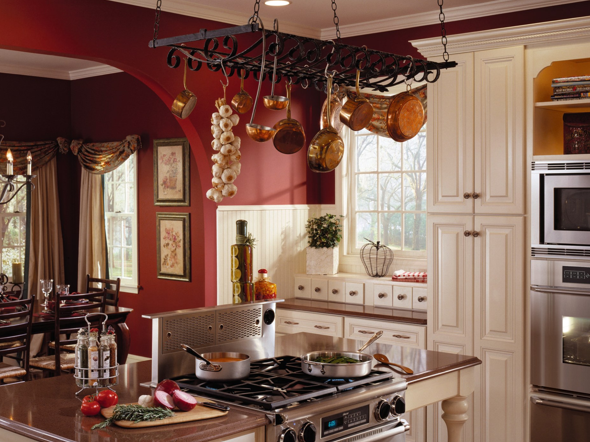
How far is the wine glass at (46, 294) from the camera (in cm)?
532.4
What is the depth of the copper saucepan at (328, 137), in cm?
265.6
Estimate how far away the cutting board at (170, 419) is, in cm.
230.3
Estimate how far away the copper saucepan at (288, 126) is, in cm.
279.3
